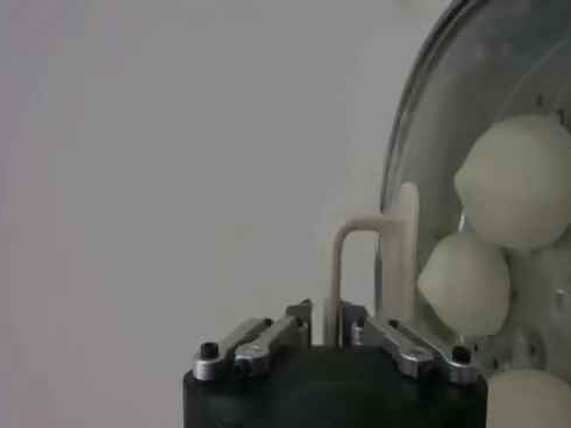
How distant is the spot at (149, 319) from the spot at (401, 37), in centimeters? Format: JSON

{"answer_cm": 52.7}

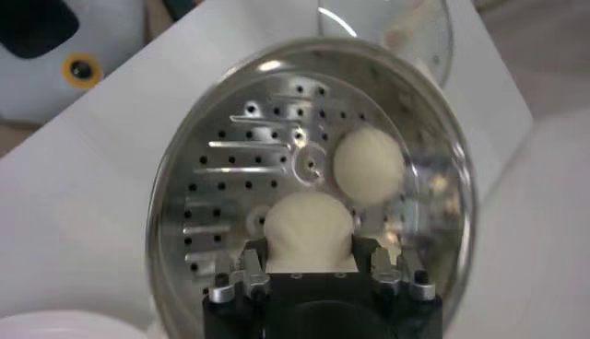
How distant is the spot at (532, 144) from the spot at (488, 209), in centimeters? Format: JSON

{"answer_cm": 19.3}

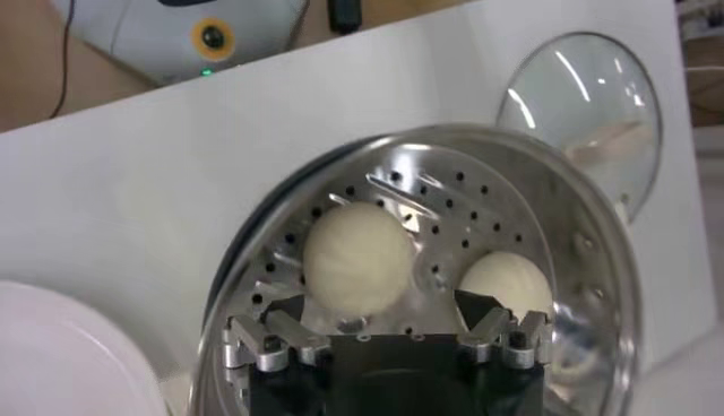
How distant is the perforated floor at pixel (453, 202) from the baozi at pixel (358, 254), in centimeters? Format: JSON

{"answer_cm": 10.1}

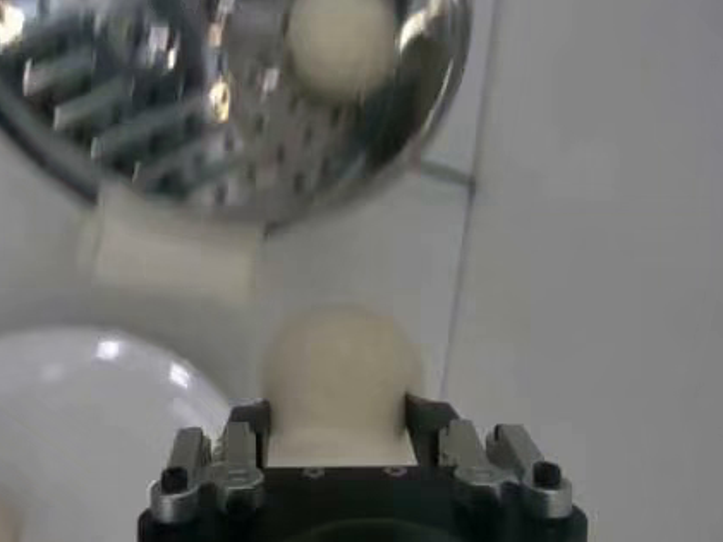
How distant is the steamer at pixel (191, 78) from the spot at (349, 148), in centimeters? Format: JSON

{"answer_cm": 11.0}

